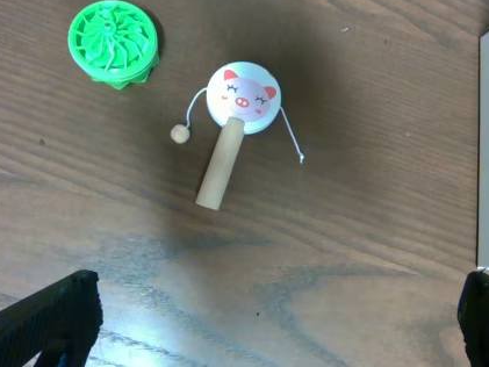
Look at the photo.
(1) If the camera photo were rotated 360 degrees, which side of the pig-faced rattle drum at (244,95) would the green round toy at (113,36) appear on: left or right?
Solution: left
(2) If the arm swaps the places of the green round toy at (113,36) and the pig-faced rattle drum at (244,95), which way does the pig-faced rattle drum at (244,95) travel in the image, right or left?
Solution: left
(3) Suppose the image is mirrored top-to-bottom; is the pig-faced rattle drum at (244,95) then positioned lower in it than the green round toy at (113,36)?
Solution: no
